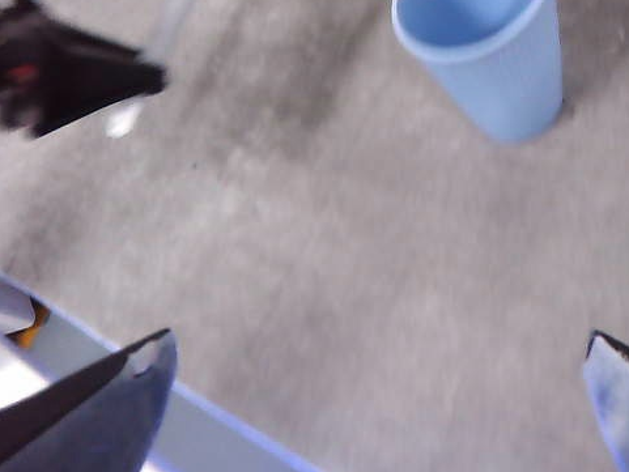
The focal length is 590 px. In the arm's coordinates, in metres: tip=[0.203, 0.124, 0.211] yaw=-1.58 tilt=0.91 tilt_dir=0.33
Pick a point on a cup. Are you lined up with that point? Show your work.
Cup: at (474, 4)
Spot straight below the gripper: (535, 449)
Error right in the picture ≈ 0.004 m
Error up in the picture ≈ 0.231 m
Picture right, in the arm's axes = (cos(yaw), sin(yaw)) = (cos(-1.58), sin(-1.58)) = (-0.009, -1.000)
Picture up, in the arm's axes = (-sin(yaw), cos(yaw)) = (1.000, -0.009)
Move = error right × picture right + error up × picture up = 0.004 × (-0.009, -1.000) + 0.231 × (1.000, -0.009) = (0.231, -0.006) m
New position = tip + move = (0.203, 0.124) + (0.231, -0.006) = (0.434, 0.118) m
Distance to move = √(0.231² + (-0.006)²) = 0.231 m
Lined up (within 0.02 m)? 0.231 ≥ 0.02, so no
